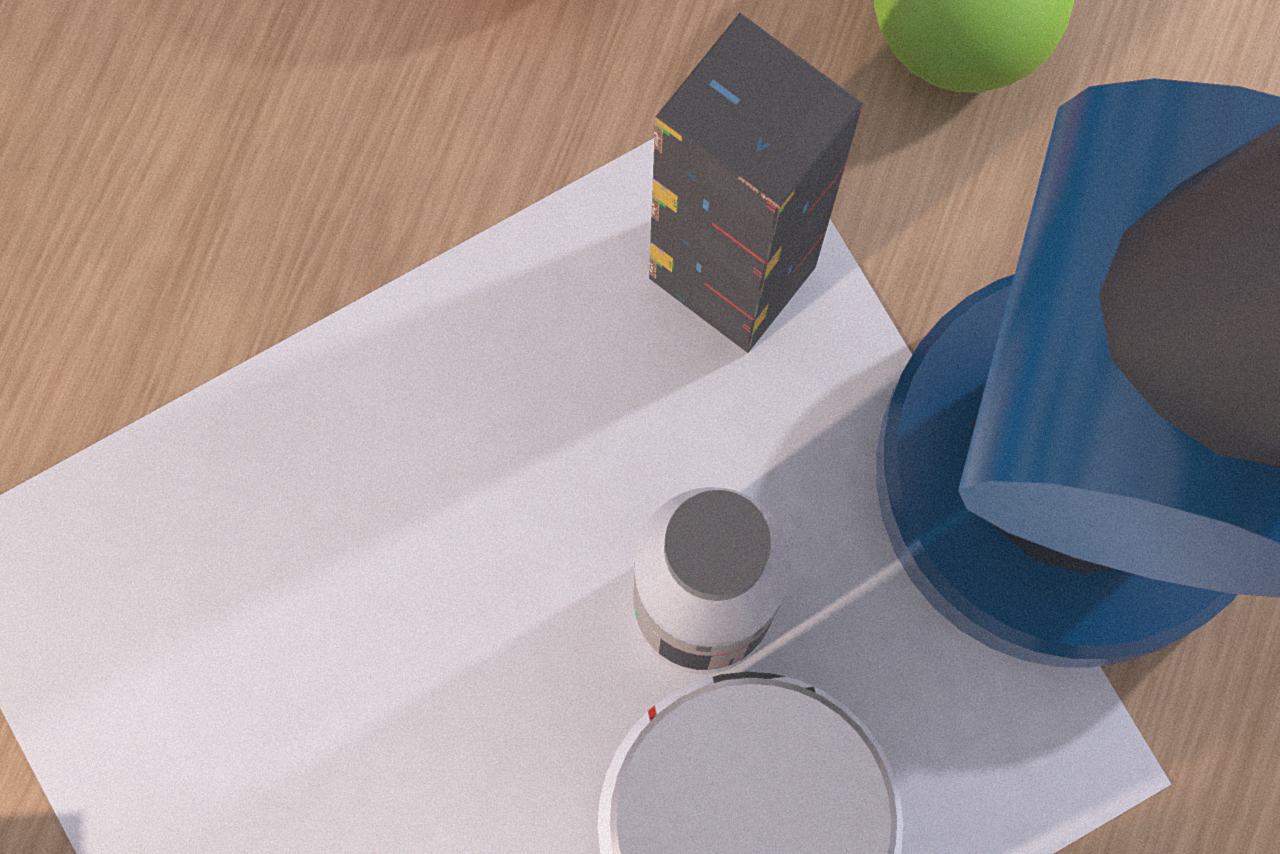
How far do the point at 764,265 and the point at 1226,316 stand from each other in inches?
8.62

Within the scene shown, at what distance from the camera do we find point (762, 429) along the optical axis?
2.918 ft

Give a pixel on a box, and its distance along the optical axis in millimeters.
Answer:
(746, 180), 716 millimeters

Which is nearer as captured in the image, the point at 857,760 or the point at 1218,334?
the point at 1218,334

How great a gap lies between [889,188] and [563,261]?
0.380ft

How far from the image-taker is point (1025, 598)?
84.4 cm

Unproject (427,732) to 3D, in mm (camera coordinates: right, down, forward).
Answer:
(-71, 101, 869)

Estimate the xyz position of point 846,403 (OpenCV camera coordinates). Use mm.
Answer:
(70, -8, 891)

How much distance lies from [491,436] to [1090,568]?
20.6 cm

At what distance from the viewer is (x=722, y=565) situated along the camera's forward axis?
736mm

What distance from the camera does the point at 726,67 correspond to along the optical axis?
28.45 inches

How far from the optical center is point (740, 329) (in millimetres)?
870

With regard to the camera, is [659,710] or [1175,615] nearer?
[659,710]

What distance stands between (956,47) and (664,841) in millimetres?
289

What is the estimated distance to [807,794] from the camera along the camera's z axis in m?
0.74

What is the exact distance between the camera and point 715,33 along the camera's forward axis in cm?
91.7

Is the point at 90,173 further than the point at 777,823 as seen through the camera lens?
Yes

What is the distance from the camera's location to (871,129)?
91.1 cm
